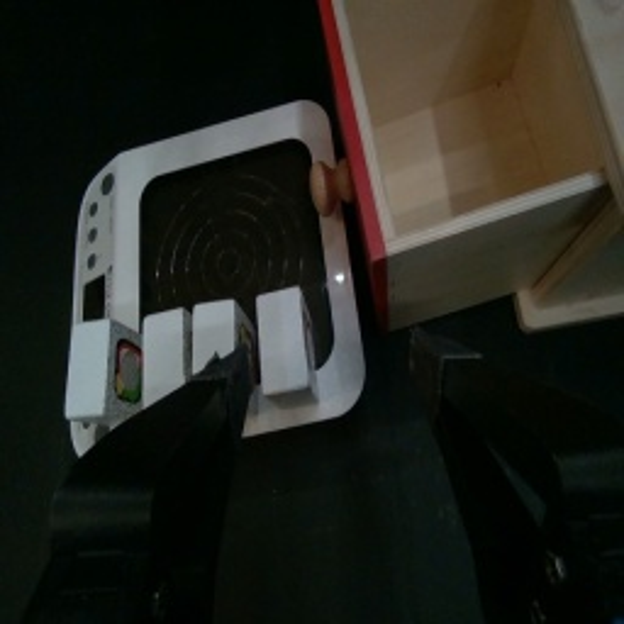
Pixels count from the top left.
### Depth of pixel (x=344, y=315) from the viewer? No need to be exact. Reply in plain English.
Approximately 22 cm.

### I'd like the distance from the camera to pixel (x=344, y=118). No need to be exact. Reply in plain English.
18 cm or so.

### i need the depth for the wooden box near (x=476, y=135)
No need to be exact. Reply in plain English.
Maybe 25 cm.

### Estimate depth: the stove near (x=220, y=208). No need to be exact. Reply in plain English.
It's roughly 24 cm from the lens.

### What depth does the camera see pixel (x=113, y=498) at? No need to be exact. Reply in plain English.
Looks like 7 cm.

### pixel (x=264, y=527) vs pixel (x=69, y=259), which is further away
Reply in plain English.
The more distant is pixel (x=69, y=259).

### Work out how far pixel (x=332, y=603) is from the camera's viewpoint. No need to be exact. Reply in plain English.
The camera is 20 cm from pixel (x=332, y=603).

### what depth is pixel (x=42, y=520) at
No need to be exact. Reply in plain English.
Close to 23 cm.

